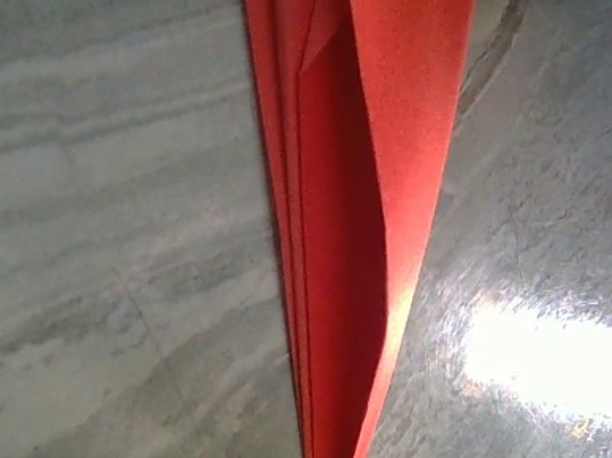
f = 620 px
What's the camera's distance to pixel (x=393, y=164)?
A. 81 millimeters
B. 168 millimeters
A
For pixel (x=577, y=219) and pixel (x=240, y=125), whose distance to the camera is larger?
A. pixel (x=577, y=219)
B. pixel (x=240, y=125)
A
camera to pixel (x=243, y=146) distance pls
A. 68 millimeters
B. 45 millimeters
A
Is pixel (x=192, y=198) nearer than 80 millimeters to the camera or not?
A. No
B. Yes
B
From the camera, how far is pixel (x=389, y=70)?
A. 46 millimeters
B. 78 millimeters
B
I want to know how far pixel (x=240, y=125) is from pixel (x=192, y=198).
9 millimeters.
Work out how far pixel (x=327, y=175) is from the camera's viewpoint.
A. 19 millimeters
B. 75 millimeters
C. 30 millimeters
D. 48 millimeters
B
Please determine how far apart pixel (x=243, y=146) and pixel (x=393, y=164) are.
23 millimeters.
